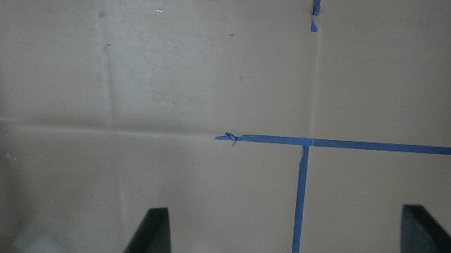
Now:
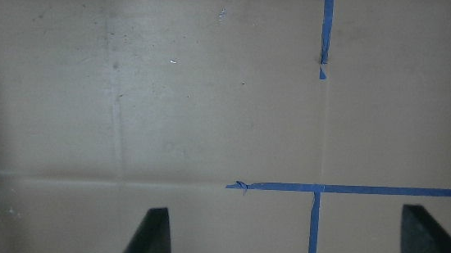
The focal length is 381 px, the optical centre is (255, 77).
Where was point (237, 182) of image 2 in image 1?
[226, 134]
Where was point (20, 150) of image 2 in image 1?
[12, 97]
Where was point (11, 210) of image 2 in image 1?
[8, 155]
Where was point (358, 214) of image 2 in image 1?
[346, 168]
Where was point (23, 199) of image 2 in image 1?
[19, 145]
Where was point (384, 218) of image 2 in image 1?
[373, 173]
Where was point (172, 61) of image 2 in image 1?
[159, 10]
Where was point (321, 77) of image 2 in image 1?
[313, 29]
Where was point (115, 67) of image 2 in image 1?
[101, 15]
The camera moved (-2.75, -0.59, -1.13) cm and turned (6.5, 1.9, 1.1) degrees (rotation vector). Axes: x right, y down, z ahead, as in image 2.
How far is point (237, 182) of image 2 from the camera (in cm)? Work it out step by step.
In image 1: (226, 134)
Lens distortion: small
With the camera's turn undone = (226, 134) rotated by (-6.5, -1.9, -1.1) degrees = (214, 180)
Parallax in x = 214 - 237 = -23 px
Pixels from centre = 214 - 255 = -41 px
Depth = (focal length * move right - pixels from centre * move ahead) / parallax = (381 * (-2.75) - (-41) * (-1.13)) / (-23) = (-1047.75 - 46.33) / (-23) = -1094.08 / (-23) = 47.6 cm
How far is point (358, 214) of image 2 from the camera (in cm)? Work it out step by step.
In image 1: (346, 168)
Lens distortion: small
With the camera's turn undone = (346, 168) rotated by (-6.5, -1.9, -1.1) degrees = (338, 213)
Parallax in x = 338 - 358 = -20 px
Pixels from centre = 338 - 255 = 83 px
Depth = (focal length * move right - pixels from centre * move ahead) / parallax = (381 * (-2.75) - 83 * (-1.13)) / (-20) = (-1047.75 - (-93.79)) / (-20) = -953.96 / (-20) = 47.7 cm
